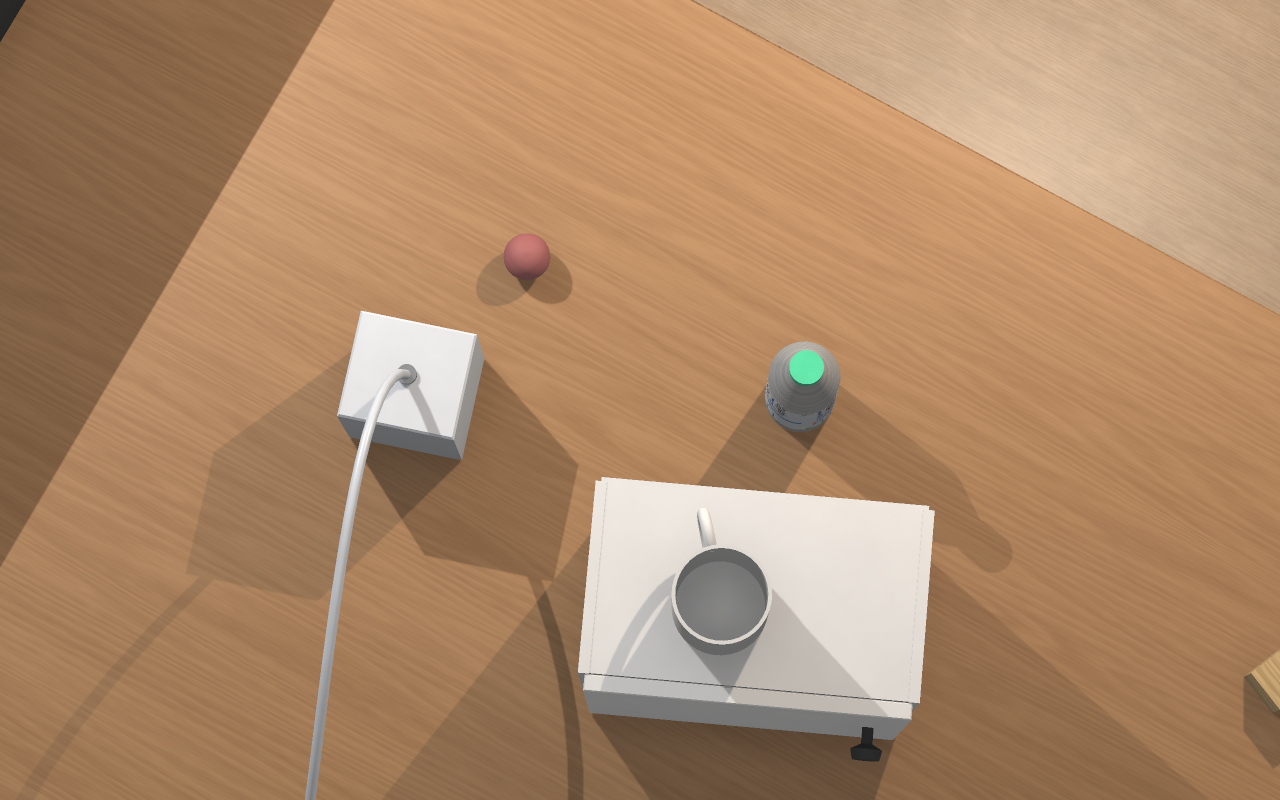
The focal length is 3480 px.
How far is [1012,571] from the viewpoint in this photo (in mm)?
3144

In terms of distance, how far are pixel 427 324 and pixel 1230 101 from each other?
1.23 metres

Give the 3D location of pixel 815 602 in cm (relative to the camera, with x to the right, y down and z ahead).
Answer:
(14.6, 16.8, 288.9)

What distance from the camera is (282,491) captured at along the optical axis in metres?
3.16

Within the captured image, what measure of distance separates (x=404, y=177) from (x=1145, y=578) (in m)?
0.77

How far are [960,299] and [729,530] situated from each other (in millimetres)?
412

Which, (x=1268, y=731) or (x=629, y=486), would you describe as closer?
(x=629, y=486)

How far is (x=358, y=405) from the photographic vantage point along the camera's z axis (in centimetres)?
304.8

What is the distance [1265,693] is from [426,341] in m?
0.81

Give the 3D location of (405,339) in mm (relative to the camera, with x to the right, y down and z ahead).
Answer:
(-206, -53, 3057)

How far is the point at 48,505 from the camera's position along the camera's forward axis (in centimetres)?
316.1

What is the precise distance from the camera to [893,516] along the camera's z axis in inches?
114.20

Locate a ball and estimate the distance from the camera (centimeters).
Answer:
(526, 256), 315.2 centimeters

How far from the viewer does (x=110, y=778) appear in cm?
312.0

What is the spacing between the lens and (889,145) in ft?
10.53

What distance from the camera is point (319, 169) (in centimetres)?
321.0

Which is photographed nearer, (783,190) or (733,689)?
(733,689)
